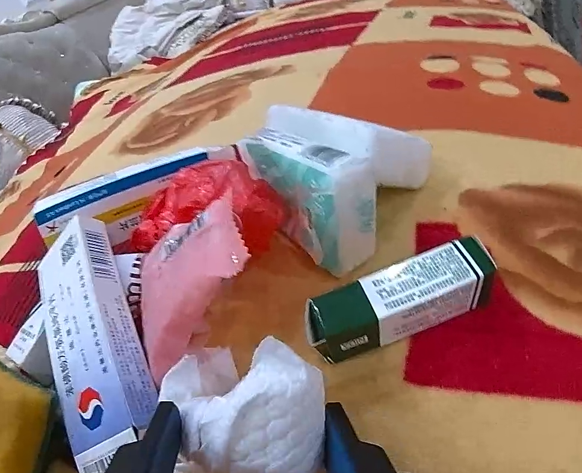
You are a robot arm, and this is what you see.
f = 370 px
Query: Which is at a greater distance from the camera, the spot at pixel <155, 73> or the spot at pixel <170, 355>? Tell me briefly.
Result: The spot at pixel <155, 73>, by depth.
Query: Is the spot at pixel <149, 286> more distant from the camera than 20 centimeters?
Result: No.
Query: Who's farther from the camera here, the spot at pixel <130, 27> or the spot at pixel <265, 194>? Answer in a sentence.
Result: The spot at pixel <130, 27> is the farther one.
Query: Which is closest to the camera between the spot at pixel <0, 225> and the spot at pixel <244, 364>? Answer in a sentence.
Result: The spot at pixel <244, 364> is closer to the camera.
